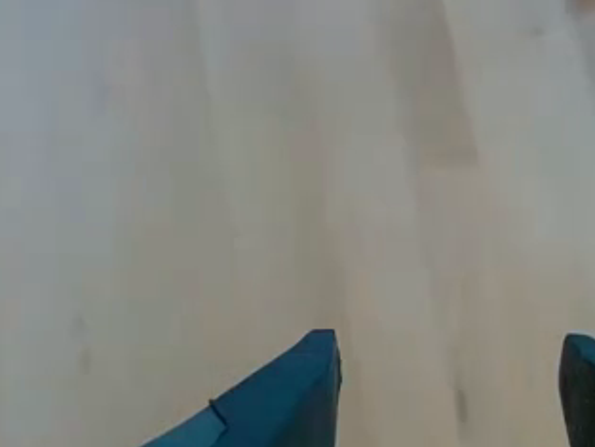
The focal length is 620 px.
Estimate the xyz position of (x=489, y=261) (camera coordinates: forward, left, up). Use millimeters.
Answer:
(330, -107, -21)

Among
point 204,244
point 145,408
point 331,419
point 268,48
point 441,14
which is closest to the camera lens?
point 331,419

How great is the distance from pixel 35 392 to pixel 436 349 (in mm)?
181

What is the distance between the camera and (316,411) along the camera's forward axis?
0.085 m

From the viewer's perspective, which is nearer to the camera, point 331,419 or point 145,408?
point 331,419

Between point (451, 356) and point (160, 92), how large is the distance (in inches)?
7.70

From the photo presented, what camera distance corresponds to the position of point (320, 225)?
313 millimetres

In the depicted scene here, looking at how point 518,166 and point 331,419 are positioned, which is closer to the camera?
point 331,419

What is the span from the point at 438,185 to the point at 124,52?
6.80 inches

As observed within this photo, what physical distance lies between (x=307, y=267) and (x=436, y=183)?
0.090 m

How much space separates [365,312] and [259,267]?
2.24 inches

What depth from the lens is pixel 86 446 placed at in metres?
0.259

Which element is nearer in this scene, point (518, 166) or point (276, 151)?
point (276, 151)

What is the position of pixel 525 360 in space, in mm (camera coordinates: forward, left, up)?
(317, -124, -74)

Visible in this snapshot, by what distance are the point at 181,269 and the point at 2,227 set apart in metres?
0.074

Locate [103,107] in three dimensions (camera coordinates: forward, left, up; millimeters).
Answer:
(305, 88, 54)

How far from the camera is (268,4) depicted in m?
0.345

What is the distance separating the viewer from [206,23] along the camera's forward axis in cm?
33.2

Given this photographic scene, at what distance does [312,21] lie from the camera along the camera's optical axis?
34.9cm

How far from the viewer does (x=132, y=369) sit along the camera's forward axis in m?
0.272

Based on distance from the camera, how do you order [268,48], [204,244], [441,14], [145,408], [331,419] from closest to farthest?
[331,419], [145,408], [204,244], [268,48], [441,14]

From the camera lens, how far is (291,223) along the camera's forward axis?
0.310m

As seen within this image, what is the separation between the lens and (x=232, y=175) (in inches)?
12.19
